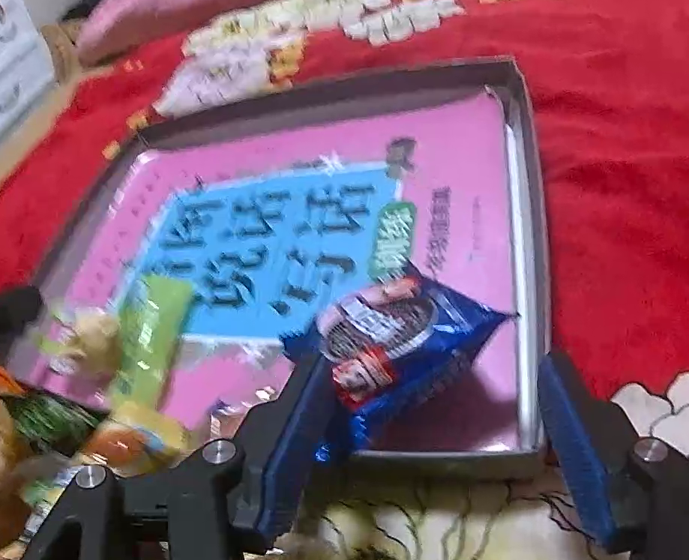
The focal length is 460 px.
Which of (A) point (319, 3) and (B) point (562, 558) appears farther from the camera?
(A) point (319, 3)

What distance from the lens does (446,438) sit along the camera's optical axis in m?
0.149

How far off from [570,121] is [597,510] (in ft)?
0.726

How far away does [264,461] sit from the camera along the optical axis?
8.0cm

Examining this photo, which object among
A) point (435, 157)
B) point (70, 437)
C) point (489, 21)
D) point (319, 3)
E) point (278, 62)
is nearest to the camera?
point (70, 437)

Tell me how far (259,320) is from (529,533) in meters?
0.145

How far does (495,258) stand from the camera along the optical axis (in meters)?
0.189

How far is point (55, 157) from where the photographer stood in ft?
1.473

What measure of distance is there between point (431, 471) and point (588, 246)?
0.116m

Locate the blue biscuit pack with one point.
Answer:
(399,340)

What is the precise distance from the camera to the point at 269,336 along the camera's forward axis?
0.205 metres

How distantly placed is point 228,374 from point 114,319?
75 mm

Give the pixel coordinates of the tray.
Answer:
[531, 243]

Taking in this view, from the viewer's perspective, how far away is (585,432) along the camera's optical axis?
3.05 inches

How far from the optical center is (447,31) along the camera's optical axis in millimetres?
310

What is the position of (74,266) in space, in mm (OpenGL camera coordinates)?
(-197, 5, -291)

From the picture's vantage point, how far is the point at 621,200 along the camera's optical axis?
18.1 cm

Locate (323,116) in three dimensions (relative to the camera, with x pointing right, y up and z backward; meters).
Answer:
(-0.017, 0.109, -0.298)

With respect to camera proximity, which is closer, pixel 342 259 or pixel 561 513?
pixel 561 513
